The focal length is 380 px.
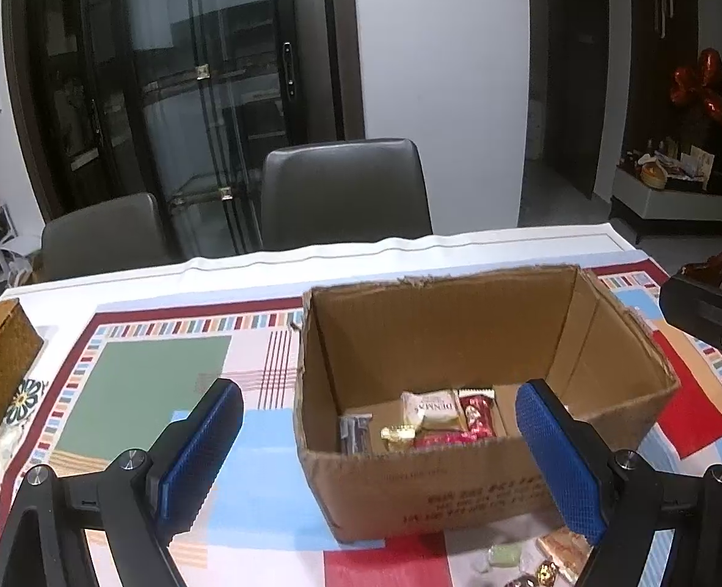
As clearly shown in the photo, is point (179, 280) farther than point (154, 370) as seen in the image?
Yes

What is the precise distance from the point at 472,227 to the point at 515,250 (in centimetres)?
88.1

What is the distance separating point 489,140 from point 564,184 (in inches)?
75.59

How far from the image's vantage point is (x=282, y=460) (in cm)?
32.5

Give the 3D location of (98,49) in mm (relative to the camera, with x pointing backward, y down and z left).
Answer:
(-1025, -993, 1118)

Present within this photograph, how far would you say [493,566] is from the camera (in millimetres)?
222

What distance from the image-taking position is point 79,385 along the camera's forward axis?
16.10 inches

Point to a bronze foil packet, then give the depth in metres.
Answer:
[563, 546], 0.207 metres

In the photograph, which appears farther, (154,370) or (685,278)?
(154,370)

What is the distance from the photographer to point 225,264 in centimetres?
62.9

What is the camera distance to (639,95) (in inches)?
64.52

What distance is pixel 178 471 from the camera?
0.072 m

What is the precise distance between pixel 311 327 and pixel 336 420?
0.370ft

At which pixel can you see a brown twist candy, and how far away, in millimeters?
[524,586], 193 millimeters

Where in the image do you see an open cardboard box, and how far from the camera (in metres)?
(431, 487), 0.189 metres

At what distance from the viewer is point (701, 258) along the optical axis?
5.526 feet

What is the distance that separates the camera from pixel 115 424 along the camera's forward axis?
14.06 inches

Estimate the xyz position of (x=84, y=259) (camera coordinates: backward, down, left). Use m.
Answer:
(-0.680, -0.070, 0.626)

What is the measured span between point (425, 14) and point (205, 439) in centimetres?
129.1

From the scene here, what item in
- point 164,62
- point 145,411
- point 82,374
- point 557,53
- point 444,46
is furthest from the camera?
point 557,53
